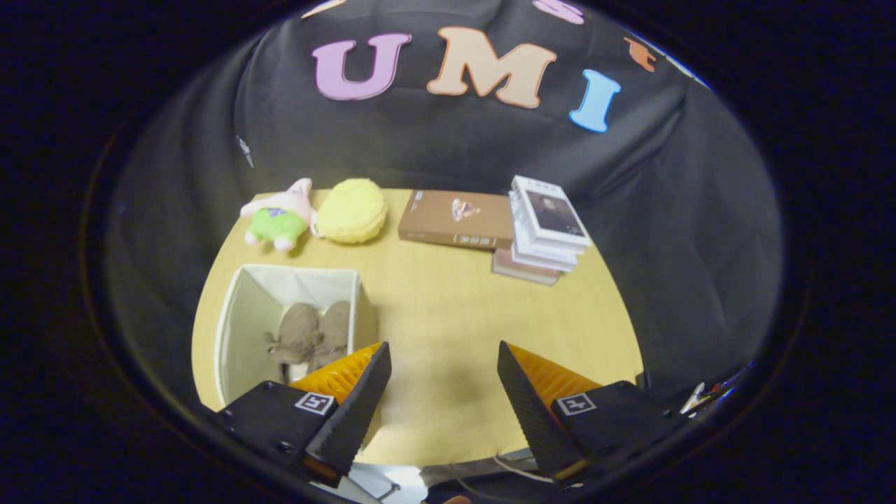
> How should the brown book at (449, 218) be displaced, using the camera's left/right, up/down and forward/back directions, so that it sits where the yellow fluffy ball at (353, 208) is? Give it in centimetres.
20.5 to the left, 1.0 up and 9.1 back
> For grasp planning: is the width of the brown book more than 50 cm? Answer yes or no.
No.
